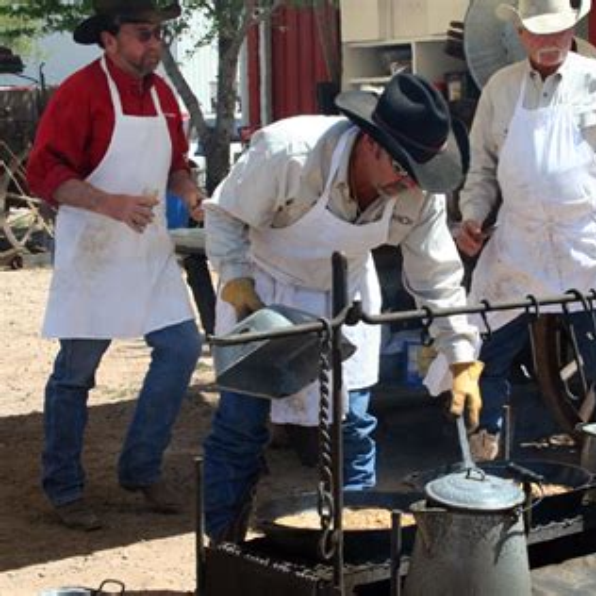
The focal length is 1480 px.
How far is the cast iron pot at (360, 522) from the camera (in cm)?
315.6
